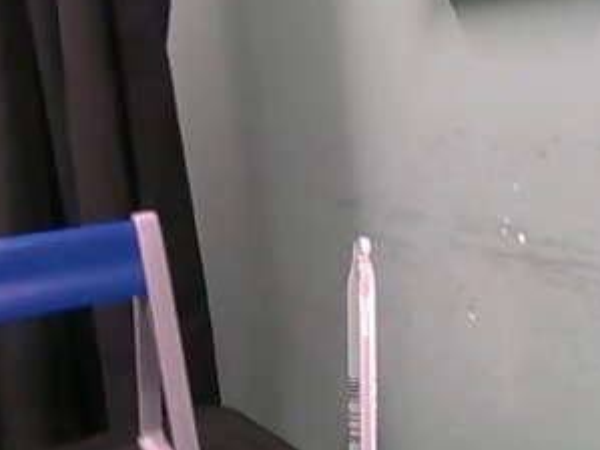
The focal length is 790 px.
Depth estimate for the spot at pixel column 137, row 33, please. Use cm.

103.9 cm

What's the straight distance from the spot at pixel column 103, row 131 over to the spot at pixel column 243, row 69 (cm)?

39.0 cm

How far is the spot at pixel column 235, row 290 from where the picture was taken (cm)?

152.4 cm

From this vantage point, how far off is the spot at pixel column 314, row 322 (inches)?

51.3 in

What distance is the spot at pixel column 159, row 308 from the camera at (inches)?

28.4 in

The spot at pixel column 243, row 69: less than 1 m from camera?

no

